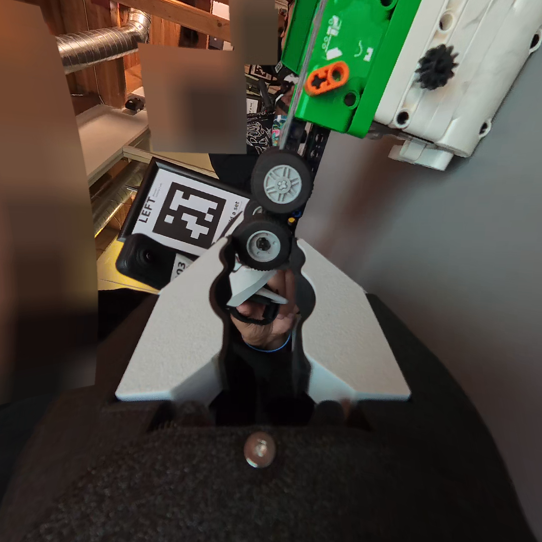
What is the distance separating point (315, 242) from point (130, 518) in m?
0.33

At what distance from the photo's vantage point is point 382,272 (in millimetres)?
179

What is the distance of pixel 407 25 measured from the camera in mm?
98

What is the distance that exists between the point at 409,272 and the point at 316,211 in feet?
0.81

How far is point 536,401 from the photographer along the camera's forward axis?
82mm

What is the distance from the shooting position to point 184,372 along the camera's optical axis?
2.65 inches

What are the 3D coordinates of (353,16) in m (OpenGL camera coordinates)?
(0.030, 0.094, -0.097)

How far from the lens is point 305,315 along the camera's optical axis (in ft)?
0.34

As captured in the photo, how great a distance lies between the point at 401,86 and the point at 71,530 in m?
0.16

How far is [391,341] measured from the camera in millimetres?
77

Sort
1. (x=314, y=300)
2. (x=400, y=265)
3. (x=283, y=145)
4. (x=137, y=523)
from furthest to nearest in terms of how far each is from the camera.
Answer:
(x=400, y=265) > (x=283, y=145) > (x=314, y=300) > (x=137, y=523)

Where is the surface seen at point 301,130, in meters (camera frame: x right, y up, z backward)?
(0.014, 0.068, -0.126)

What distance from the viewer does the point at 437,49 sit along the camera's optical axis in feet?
0.31

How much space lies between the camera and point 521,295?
0.09 metres

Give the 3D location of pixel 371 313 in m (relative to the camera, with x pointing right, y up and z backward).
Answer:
(0.033, -0.014, -0.087)

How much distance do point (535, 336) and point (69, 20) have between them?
4854 mm

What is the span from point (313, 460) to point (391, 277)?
14.0 cm

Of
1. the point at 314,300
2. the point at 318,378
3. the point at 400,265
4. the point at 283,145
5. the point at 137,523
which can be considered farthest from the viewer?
the point at 400,265

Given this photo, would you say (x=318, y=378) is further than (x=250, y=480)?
Yes

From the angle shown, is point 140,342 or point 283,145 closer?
point 140,342

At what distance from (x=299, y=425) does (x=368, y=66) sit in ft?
0.85

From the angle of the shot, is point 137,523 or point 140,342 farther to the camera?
point 140,342

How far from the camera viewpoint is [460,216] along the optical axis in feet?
0.42
